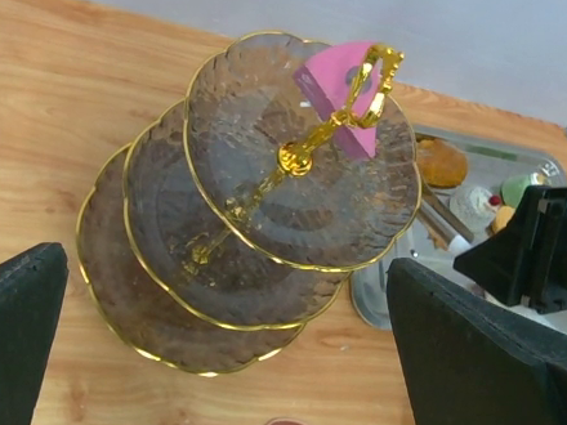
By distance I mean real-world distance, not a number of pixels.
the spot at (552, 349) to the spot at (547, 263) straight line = 38cm.
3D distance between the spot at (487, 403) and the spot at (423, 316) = 3cm.
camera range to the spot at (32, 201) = 50cm.
